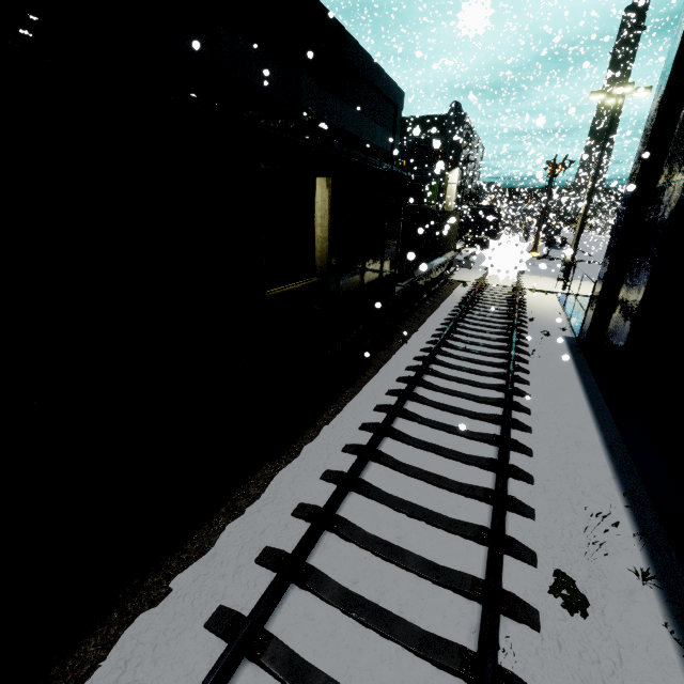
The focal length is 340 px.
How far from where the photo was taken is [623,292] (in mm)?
10234

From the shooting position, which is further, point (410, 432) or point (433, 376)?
point (433, 376)

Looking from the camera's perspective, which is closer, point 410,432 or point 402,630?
point 402,630

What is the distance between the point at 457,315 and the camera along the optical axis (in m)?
13.6

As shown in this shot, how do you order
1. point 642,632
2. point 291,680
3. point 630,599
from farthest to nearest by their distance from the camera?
point 630,599 → point 642,632 → point 291,680

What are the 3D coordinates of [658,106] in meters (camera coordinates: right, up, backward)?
(8.35, 6.21, -9.01)

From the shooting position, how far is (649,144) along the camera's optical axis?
364 inches

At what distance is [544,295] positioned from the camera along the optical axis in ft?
63.7

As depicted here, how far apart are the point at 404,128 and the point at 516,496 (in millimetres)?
48204

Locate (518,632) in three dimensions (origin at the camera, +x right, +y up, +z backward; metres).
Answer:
(1.80, -2.95, -3.48)

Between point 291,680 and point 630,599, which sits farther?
point 630,599

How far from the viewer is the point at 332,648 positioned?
3.31 m

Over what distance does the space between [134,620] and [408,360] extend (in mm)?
7900

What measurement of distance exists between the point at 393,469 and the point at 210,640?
10.6 feet

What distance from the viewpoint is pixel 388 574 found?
4.02 meters

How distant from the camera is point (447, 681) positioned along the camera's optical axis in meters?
3.10

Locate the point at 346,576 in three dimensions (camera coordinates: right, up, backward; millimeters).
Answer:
(56, -2713, -3955)

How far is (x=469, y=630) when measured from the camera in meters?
3.50

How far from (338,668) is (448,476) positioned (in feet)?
10.2

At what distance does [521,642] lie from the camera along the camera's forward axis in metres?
3.40

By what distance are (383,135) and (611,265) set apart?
15.3 m

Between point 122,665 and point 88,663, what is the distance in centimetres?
33

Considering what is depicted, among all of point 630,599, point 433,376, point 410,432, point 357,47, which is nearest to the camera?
point 630,599
